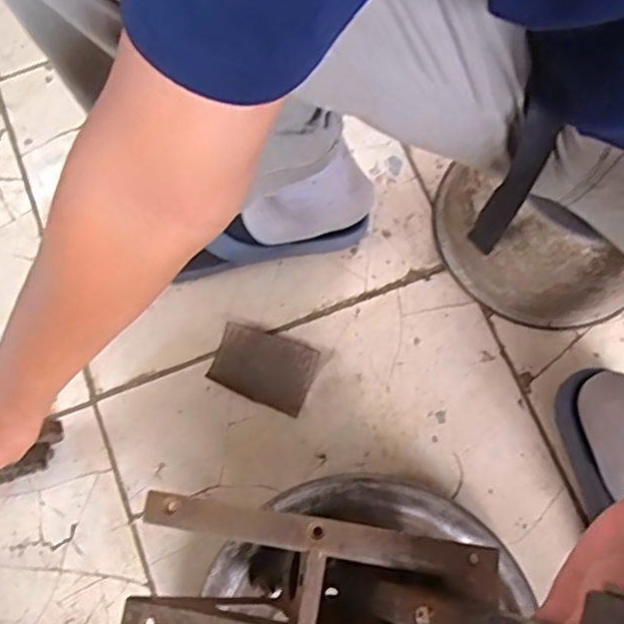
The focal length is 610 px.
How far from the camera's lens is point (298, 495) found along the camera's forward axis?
1.791 feet

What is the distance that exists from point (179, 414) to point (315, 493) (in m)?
0.16

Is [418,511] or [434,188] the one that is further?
[434,188]

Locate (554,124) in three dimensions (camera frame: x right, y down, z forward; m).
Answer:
(0.152, -0.117, 0.411)

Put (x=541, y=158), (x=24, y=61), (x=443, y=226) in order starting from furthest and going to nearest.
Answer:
(x=24, y=61) → (x=443, y=226) → (x=541, y=158)

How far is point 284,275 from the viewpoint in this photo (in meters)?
0.65

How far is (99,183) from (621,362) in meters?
0.56

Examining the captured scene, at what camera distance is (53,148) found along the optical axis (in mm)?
688

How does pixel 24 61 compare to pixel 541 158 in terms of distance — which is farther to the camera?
pixel 24 61

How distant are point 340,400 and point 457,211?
0.721 feet

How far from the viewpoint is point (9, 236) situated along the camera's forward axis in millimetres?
657

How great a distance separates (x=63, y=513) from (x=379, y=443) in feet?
1.05

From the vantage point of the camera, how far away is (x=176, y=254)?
0.32m

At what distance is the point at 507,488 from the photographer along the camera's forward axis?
0.59 meters

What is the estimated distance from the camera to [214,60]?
0.757 ft

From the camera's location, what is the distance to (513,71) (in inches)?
15.52

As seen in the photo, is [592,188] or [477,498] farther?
[477,498]

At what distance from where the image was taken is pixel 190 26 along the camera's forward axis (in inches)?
8.90

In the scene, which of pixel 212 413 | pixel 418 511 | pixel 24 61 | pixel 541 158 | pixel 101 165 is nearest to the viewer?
pixel 101 165

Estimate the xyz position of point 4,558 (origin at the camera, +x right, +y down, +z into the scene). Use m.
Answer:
(-0.299, 0.239, 0.553)

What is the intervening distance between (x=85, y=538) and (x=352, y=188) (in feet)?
1.38

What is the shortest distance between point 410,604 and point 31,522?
37.8cm

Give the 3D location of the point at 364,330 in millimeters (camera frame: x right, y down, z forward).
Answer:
(54, 21, 637)
